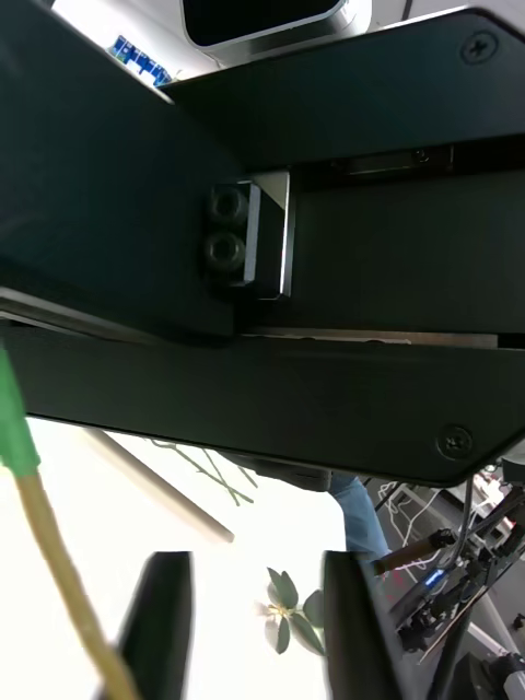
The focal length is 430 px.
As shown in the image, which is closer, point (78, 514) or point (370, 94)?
point (370, 94)

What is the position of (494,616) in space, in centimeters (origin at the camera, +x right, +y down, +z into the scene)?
(147.5, 167.5, 266.5)

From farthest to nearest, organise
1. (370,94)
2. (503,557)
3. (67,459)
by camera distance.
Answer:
(503,557) → (67,459) → (370,94)

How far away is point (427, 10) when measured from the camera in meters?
2.394

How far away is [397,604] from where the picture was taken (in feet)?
3.554

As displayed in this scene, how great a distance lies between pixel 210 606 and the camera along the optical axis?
472 mm

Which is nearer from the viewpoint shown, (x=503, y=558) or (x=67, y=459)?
(x=67, y=459)

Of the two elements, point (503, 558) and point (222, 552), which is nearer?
point (222, 552)

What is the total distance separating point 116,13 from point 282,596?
6.368 meters

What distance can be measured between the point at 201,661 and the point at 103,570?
0.129 m

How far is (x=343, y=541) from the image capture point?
827mm

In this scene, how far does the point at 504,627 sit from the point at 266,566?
2.892 meters

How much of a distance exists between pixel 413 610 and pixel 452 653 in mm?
259

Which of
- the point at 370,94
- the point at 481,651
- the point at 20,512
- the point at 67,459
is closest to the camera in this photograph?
the point at 370,94

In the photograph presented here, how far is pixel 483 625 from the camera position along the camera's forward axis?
2.564m

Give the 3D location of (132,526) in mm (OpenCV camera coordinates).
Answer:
(-149, 207, 499)

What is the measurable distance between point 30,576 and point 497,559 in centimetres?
101.1

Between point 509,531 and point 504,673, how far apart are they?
1.519 metres

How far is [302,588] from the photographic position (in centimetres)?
60.8

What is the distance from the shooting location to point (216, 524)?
0.607 meters

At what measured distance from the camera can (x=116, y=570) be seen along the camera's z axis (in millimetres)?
432

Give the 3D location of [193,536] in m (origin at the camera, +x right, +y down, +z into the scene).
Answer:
(-0.087, 0.242, 0.554)

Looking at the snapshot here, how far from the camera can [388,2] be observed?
2.524 metres
